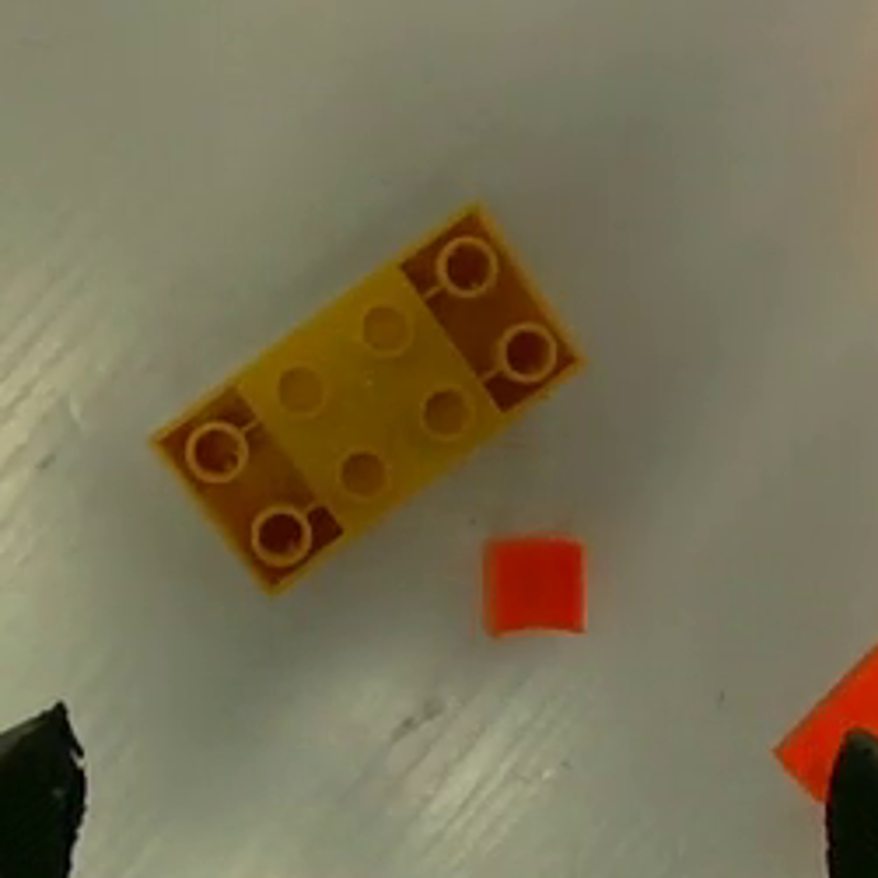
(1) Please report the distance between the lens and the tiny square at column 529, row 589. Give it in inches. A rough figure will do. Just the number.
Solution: 9
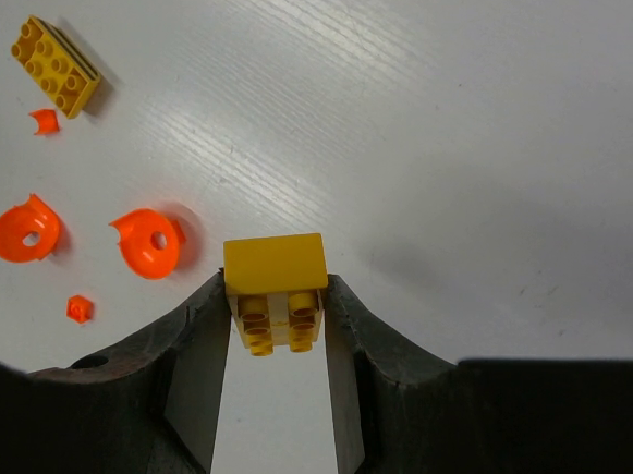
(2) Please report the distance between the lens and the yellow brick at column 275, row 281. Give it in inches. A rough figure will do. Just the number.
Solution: 5
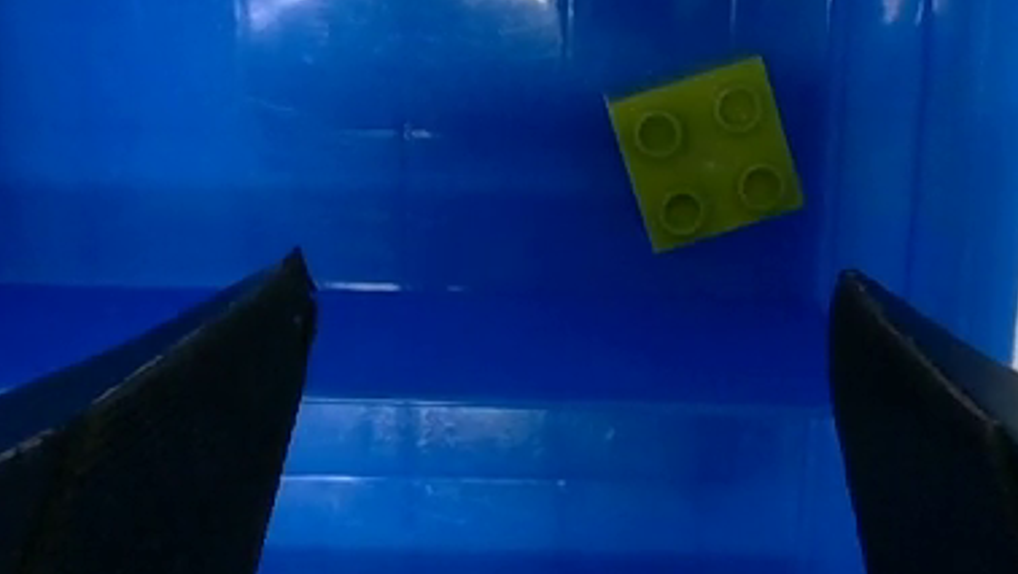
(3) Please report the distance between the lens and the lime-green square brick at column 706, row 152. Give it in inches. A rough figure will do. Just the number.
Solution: 8
